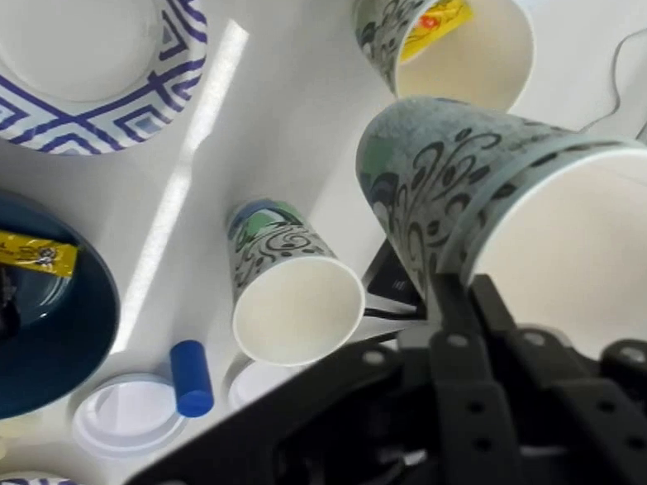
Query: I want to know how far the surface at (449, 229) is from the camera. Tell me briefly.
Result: Looks like 170 millimeters.
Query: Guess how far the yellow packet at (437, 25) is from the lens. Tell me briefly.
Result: Roughly 385 millimeters from the viewpoint.
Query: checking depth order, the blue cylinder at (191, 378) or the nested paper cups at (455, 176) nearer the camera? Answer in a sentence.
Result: The nested paper cups sit closer.
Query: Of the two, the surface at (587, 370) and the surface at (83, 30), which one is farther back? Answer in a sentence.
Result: It's the surface at (83, 30).
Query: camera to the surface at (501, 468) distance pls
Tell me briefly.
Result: 81 millimeters or so.
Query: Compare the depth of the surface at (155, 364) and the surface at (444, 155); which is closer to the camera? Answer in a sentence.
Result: That's the surface at (444, 155).
